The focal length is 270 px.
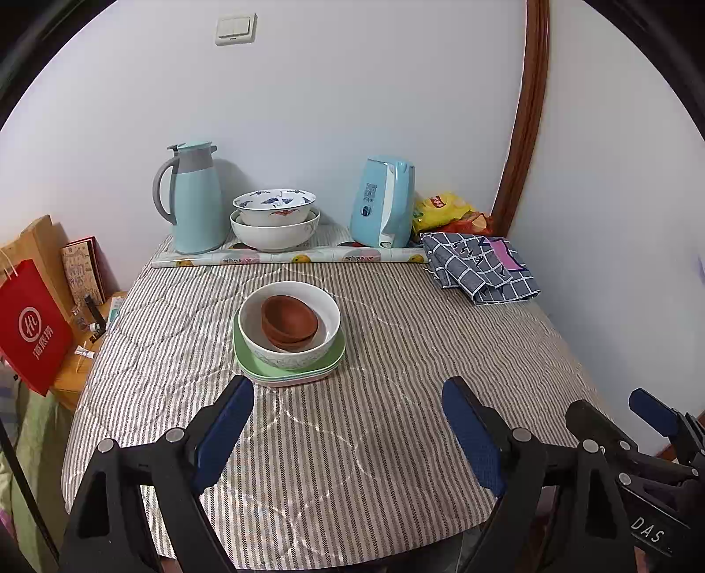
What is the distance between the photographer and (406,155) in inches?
24.08

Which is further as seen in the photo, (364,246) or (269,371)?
(364,246)

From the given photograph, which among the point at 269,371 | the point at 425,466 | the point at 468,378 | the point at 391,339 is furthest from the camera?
the point at 391,339

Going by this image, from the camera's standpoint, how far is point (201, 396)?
289 mm

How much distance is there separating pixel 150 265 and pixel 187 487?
1.952ft

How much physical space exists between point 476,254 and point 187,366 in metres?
0.597

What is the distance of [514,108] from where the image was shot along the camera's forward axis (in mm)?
532

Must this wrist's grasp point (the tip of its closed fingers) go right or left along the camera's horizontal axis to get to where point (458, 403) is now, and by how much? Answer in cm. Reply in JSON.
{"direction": "right", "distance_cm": 4.5}

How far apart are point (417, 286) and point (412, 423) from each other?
0.960 ft

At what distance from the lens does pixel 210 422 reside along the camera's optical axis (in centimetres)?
7.8

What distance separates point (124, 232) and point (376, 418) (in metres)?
0.793

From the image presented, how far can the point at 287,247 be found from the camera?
0.517m

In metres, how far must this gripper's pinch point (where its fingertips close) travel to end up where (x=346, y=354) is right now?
0.247

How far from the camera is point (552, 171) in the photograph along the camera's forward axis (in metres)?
0.521

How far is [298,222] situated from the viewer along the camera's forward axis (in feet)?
1.724

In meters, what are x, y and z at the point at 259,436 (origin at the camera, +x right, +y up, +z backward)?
(-0.099, -0.144, -0.265)

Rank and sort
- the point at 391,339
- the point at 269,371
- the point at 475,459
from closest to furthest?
the point at 475,459 → the point at 269,371 → the point at 391,339

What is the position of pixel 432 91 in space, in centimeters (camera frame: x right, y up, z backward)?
(21.2, 54.4, -50.2)

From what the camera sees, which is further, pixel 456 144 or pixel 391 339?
pixel 456 144

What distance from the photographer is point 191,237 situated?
0.493 metres

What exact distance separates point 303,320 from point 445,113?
0.644 meters

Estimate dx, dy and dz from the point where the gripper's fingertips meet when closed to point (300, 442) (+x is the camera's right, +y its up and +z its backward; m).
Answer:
(-0.053, -0.115, -0.137)

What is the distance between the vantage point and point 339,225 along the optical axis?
696mm

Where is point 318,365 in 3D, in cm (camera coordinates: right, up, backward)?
(-3.5, -7.0, -31.6)

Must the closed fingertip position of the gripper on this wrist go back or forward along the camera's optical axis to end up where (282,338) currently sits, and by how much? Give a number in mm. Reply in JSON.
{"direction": "forward", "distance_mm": 173}

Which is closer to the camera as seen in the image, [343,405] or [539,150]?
[343,405]

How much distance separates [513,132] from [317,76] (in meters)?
0.588
